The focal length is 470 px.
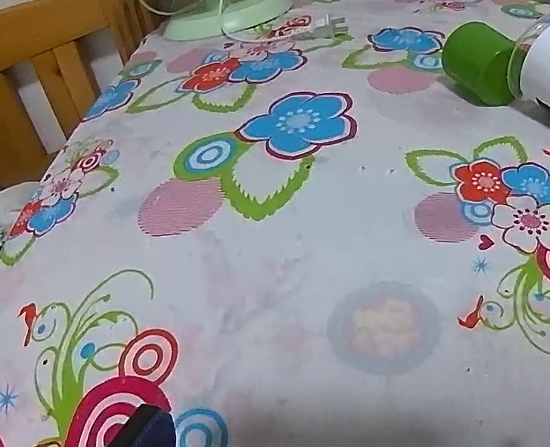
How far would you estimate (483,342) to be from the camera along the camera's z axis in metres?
0.17

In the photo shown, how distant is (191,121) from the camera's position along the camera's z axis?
1.206ft

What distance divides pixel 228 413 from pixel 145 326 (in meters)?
0.07

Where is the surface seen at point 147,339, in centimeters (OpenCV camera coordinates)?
(-6.1, 5.3, 20.9)

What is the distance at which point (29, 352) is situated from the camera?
219 millimetres

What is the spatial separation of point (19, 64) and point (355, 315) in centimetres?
78.6

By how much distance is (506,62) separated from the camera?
27.4 centimetres

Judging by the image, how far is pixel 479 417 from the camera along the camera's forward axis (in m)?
0.14

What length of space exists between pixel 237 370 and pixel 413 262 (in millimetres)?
94

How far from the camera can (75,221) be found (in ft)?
0.98

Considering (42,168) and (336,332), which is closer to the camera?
(336,332)

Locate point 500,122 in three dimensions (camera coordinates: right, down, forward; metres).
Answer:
(0.149, -0.072, 0.284)

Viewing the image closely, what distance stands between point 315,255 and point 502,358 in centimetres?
10.2

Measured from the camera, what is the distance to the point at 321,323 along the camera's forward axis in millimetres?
194

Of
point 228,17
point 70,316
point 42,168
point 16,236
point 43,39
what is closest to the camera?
point 70,316

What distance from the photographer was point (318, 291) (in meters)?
0.21

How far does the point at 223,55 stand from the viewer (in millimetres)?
468

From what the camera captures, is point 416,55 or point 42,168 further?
point 42,168

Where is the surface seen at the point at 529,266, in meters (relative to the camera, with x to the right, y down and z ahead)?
(0.117, 0.018, 0.191)

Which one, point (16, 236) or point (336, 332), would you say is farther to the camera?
point (16, 236)

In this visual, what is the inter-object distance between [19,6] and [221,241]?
0.67m

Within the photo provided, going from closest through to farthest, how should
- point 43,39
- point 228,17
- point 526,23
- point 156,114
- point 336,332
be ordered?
point 336,332 → point 156,114 → point 526,23 → point 228,17 → point 43,39

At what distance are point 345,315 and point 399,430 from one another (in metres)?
0.06
